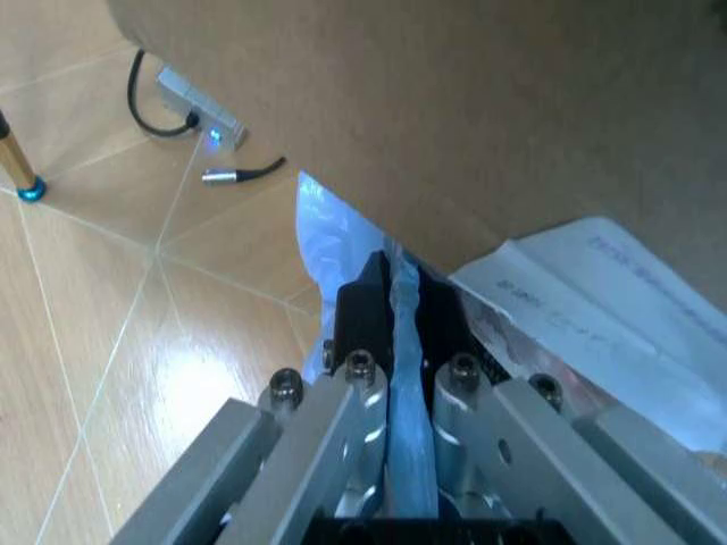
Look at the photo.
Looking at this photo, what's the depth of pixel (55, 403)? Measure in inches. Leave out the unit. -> 18.4
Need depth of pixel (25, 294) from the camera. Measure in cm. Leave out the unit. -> 49.0
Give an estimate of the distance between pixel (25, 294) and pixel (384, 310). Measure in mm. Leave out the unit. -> 596
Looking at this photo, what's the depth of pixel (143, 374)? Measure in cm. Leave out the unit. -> 49.5
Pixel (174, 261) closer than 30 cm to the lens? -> Nope.
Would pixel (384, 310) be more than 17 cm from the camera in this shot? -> Nope.
